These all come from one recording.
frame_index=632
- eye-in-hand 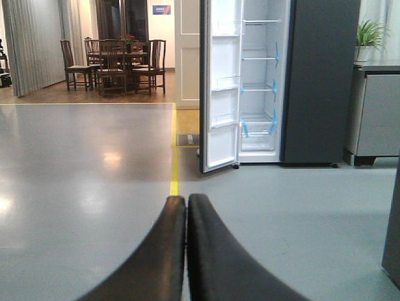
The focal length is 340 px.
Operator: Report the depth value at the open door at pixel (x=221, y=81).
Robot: Roughly 2.39 meters from the viewpoint.
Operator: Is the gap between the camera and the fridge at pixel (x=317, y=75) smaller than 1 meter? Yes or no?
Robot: no
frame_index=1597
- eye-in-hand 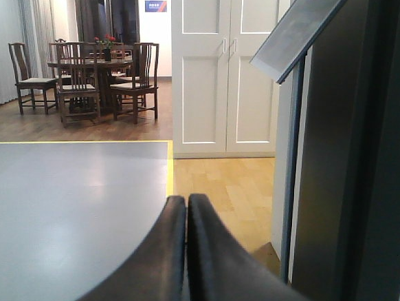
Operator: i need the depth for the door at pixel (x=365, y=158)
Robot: I'd estimate 0.32 meters.
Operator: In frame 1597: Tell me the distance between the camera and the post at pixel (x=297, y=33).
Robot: I'd estimate 0.70 meters.
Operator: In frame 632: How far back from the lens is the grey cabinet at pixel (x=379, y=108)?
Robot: Looks like 2.64 meters.
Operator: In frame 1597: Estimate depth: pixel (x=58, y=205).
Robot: Somewhere near 2.22 meters.
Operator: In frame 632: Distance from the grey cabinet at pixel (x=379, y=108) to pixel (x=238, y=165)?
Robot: That's roughly 1.14 meters.
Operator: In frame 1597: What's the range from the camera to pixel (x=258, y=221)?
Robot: About 2.04 meters.
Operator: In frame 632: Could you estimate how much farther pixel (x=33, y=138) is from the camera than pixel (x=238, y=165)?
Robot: 0.85 meters behind.
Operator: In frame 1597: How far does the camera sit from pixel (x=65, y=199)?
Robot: Around 2.31 meters.
